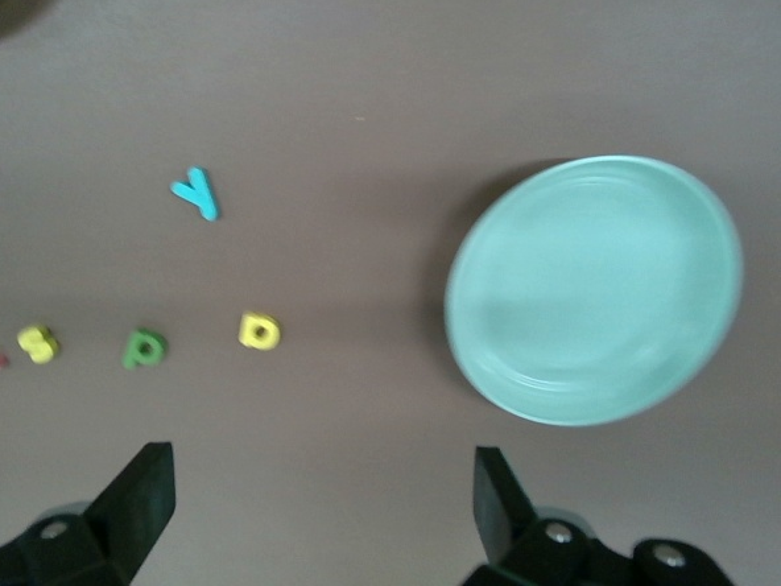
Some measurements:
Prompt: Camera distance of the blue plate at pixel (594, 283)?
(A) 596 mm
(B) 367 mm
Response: (B) 367 mm

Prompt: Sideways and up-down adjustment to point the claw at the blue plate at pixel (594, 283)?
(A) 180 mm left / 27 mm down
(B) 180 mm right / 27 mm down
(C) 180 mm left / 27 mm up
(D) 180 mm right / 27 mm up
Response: (D) 180 mm right / 27 mm up

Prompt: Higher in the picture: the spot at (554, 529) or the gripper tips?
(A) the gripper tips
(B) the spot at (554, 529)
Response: (A) the gripper tips

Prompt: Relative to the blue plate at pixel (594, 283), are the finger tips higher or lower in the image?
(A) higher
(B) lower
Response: (B) lower

